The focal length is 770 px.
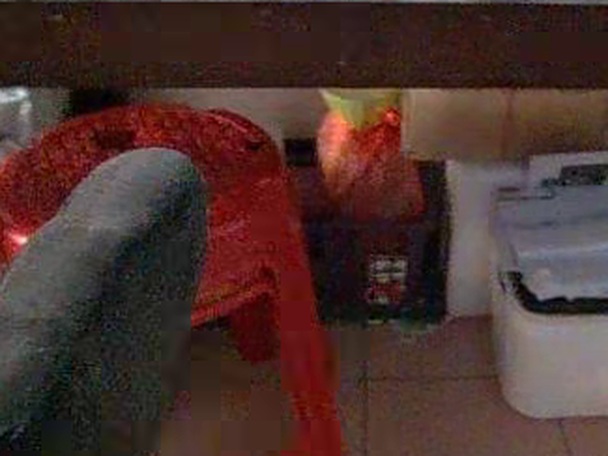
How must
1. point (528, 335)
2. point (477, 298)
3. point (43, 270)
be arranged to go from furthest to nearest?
point (477, 298), point (528, 335), point (43, 270)

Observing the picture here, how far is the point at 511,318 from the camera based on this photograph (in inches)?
38.99

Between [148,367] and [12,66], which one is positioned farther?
[12,66]

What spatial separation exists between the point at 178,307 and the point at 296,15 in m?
0.44

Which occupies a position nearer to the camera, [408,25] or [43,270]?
[43,270]

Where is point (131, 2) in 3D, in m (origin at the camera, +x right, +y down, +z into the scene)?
(-0.114, -0.151, 0.512)

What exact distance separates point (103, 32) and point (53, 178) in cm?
29.9

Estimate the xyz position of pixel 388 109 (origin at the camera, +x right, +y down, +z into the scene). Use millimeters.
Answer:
(128, -179, 1130)

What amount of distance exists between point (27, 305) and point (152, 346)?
1.8 cm

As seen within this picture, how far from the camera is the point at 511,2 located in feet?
1.60

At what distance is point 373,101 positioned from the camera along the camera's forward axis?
1111 millimetres

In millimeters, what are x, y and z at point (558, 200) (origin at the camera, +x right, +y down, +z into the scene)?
(363, -37, 1050)

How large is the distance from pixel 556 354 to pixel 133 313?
101.3 cm

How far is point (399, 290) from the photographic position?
1.27 metres

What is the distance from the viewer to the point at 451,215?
45.06 inches

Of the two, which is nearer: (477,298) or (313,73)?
(313,73)

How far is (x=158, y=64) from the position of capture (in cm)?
55.4

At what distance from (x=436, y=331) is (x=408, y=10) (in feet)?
2.76

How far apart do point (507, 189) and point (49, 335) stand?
106.8 cm

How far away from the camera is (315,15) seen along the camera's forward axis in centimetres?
51.0

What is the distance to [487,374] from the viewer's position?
46.27 inches

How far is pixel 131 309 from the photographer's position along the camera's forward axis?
80 mm

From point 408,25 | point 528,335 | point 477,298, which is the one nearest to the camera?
point 408,25
